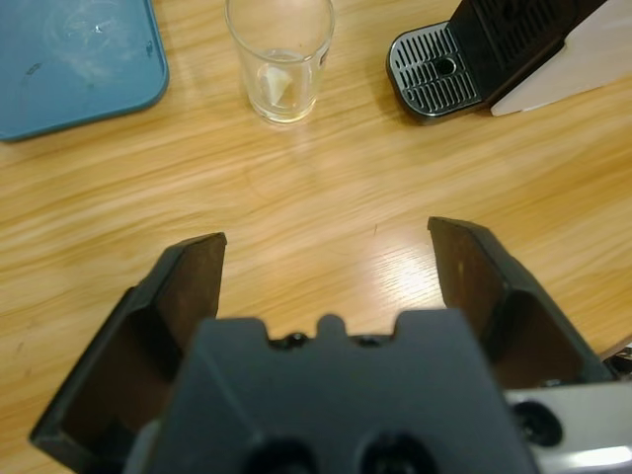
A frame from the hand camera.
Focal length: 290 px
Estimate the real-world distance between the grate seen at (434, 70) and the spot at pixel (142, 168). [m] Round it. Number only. 0.28
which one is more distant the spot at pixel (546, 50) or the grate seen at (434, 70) grate seen at (434, 70)
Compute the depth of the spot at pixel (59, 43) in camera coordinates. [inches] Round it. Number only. 10
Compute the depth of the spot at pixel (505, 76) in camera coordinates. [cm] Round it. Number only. 24
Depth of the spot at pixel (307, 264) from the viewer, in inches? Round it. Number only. 11
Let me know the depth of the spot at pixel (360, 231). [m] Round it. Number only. 0.28
